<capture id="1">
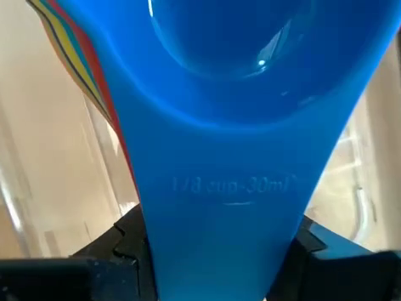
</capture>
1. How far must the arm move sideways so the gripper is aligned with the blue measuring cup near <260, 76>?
Right 0.6 centimetres
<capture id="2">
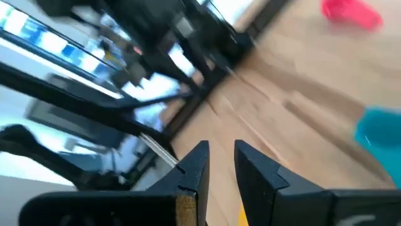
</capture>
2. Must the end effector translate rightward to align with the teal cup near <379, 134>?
Yep
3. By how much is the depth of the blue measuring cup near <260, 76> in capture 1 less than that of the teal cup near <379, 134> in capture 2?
26.4 centimetres
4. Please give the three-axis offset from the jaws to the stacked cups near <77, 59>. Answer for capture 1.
Left 3.2 centimetres, up 5.4 centimetres and back 3.5 centimetres
